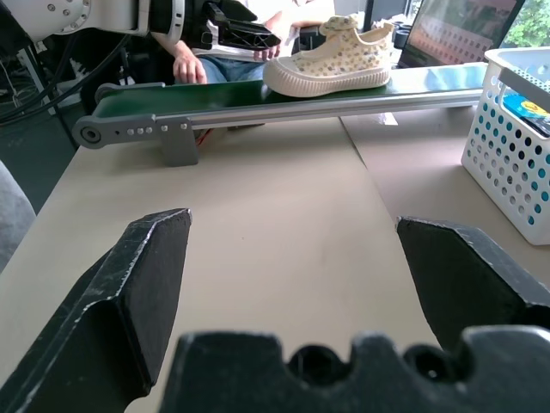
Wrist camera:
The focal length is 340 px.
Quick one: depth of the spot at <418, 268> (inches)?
3.6 inches
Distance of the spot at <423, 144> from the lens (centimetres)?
43.2 centimetres
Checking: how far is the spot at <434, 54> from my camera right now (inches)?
28.1 inches
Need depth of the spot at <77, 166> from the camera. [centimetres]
43.0 centimetres
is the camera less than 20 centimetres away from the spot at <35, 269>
no
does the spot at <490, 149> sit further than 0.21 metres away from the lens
yes
